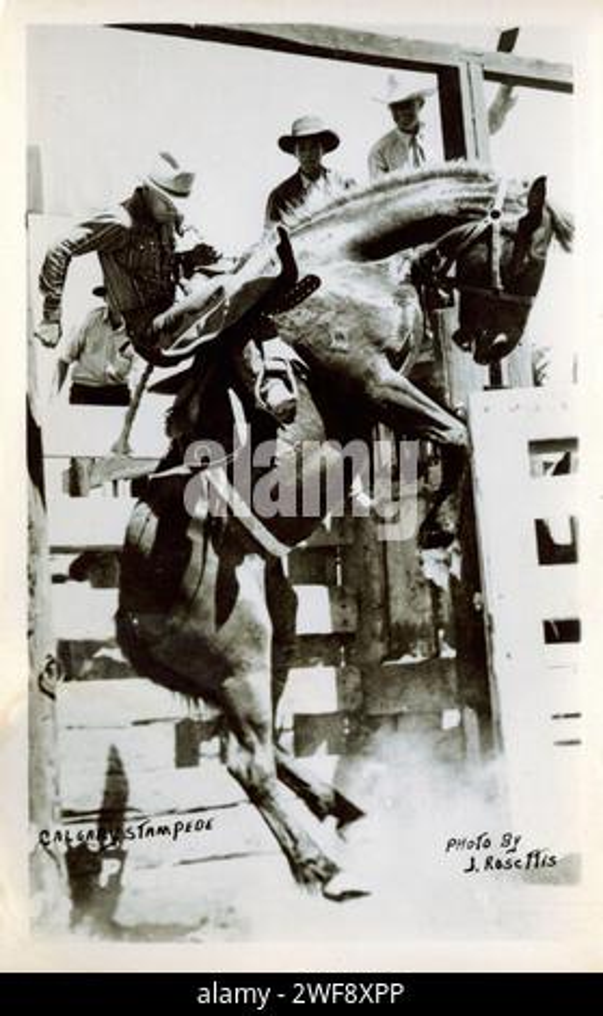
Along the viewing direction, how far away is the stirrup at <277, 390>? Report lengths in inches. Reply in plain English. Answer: The stirrup at <277, 390> appears at a camera distance of 190.7 in.
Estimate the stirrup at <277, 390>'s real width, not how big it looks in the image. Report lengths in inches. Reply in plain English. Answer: The stirrup at <277, 390> has a width of 5.3 in.
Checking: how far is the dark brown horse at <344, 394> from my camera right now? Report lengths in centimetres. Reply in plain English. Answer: The distance between the lens and the dark brown horse at <344, 394> is 485.4 cm.
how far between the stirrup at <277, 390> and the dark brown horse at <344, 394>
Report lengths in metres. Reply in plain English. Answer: From the stirrup at <277, 390> to the dark brown horse at <344, 394> it is 0.217 m.
